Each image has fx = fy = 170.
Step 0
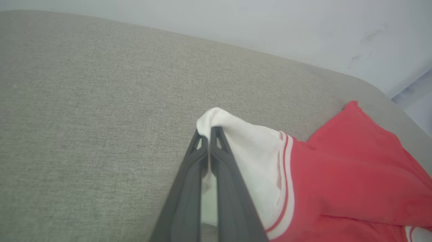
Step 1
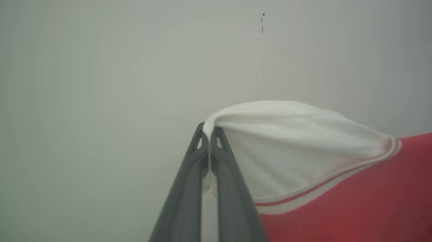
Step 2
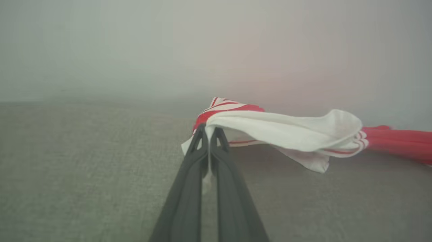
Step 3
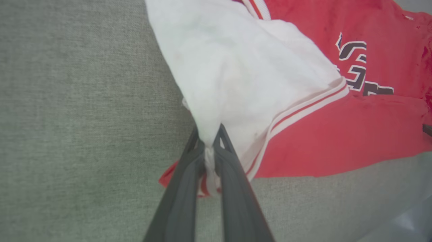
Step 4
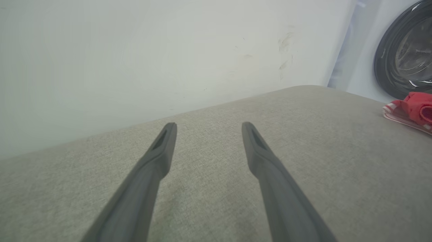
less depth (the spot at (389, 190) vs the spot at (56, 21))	the spot at (389, 190)
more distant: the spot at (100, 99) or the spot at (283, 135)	the spot at (100, 99)
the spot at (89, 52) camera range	314 millimeters
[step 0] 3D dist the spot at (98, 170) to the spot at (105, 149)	21 millimeters
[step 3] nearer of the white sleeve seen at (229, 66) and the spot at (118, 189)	the spot at (118, 189)
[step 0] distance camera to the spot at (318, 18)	553 millimeters
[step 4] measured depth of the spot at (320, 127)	257 millimeters
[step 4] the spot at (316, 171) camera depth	171 millimeters
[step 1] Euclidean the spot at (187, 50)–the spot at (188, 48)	6 millimeters
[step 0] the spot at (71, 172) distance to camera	138 millimeters
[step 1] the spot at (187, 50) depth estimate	362 millimeters
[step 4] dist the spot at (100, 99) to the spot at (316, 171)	408 millimeters
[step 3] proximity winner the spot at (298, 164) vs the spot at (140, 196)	the spot at (140, 196)
